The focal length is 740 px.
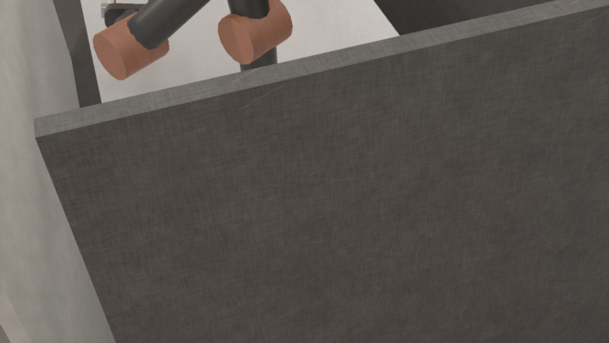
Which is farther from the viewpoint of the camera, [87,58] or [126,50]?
[87,58]

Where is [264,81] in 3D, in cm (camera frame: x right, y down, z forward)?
(-2.8, -6.2, 50.8)

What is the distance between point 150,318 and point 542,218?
38.5 centimetres

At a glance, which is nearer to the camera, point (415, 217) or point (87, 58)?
point (415, 217)

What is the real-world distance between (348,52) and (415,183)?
15.1 cm

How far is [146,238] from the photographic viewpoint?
56.9 centimetres

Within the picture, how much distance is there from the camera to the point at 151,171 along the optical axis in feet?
1.72

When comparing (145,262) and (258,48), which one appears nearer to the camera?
(145,262)

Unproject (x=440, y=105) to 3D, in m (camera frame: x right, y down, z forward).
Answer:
(0.106, -0.051, 0.574)

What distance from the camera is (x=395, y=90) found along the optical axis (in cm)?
54.8

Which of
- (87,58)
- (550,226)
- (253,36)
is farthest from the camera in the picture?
(87,58)

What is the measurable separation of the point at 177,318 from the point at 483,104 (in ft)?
1.04

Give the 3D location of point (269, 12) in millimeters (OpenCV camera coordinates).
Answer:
(-56, -255, 1191)

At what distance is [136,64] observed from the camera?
1.20m

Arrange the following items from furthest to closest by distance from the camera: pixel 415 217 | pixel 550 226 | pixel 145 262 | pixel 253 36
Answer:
pixel 253 36 → pixel 550 226 → pixel 415 217 → pixel 145 262

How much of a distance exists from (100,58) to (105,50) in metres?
0.04

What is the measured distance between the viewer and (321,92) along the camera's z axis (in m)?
0.53

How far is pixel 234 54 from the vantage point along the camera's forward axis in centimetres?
121.9

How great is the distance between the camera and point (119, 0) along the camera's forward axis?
1.62m

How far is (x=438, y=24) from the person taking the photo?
2026mm

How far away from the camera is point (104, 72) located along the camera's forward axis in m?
1.43

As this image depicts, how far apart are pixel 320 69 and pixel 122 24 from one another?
764 millimetres

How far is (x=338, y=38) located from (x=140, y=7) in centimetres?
39.4
